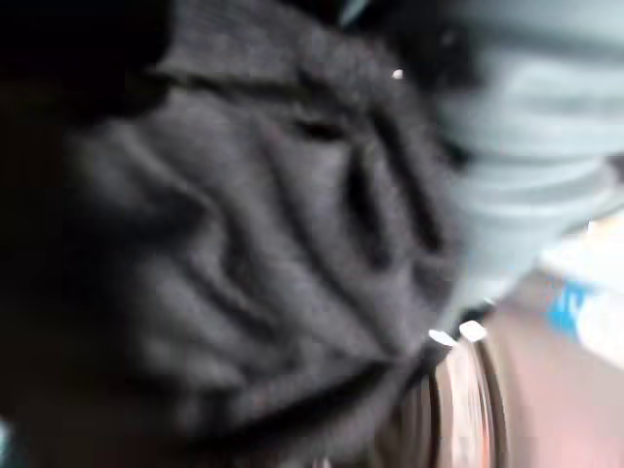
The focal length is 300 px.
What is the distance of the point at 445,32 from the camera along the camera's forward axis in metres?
0.07

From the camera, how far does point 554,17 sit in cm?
6.2

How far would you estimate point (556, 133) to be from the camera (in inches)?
3.01

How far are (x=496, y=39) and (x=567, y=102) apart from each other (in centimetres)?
2.3

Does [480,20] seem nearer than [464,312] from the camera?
Yes

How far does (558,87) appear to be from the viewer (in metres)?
0.07

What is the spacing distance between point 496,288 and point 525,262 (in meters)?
0.01

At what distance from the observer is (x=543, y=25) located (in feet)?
0.21

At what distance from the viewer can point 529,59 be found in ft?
0.22

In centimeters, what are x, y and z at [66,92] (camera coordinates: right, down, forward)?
(-7.1, -4.5, 8.6)

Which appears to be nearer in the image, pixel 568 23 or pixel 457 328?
pixel 568 23

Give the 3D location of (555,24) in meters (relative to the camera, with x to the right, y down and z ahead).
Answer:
(0.049, -0.047, 0.063)

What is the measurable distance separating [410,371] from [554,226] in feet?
0.19

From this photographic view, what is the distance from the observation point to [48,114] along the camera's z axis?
0.279 feet

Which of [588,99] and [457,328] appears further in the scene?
[457,328]

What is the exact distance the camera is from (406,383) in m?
0.09

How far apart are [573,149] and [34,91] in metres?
0.15

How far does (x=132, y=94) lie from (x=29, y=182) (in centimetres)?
3.9

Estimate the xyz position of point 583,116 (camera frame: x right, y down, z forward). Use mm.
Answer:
(64, -33, 74)

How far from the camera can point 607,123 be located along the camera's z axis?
75mm

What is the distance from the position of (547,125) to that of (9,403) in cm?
17.5
